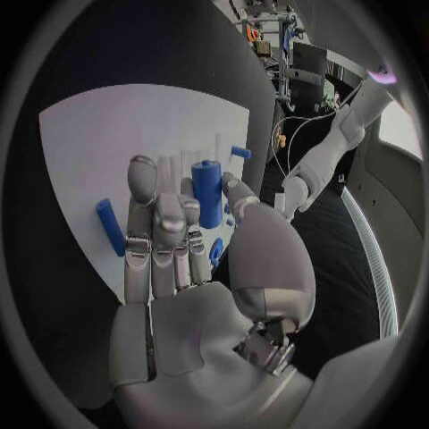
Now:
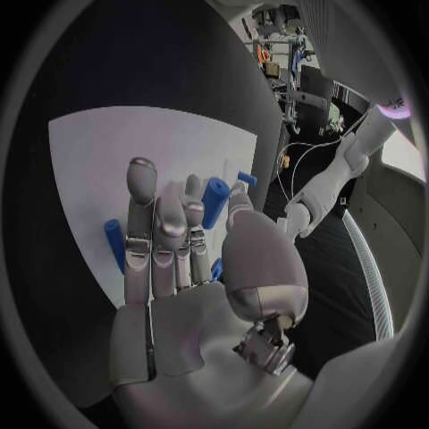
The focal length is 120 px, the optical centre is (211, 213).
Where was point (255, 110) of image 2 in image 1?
[246, 85]
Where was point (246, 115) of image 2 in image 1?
[237, 90]
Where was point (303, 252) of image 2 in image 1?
[303, 231]
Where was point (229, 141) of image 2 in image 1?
[221, 116]
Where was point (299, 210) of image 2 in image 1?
[297, 184]
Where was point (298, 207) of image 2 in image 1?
[295, 181]
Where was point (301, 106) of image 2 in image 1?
[295, 83]
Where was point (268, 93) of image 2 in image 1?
[259, 69]
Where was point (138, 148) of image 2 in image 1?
[131, 126]
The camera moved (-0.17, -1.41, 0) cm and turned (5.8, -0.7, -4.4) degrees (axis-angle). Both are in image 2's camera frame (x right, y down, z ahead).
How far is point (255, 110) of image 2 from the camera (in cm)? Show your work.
Same point in image 1: (246, 85)
Lens distortion: too large to triangulate
Depth ≈ 25.7 cm
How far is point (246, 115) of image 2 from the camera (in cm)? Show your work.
Same point in image 1: (237, 90)
Lens distortion: too large to triangulate
Depth ≈ 23.2 cm
